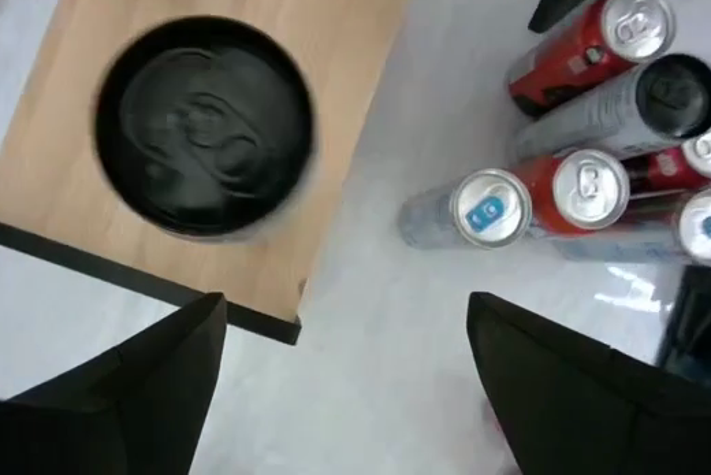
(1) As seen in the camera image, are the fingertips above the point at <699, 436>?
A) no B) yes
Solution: B
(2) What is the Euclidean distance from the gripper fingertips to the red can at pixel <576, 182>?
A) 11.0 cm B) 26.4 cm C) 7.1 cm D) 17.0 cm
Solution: B
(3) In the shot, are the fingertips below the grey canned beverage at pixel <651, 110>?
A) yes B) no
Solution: A
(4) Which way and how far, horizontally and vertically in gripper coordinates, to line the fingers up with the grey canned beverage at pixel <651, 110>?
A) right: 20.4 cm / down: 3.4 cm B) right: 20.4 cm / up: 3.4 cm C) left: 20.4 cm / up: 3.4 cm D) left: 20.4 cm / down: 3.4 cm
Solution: B
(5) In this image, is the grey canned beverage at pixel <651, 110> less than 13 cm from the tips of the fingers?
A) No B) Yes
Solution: A
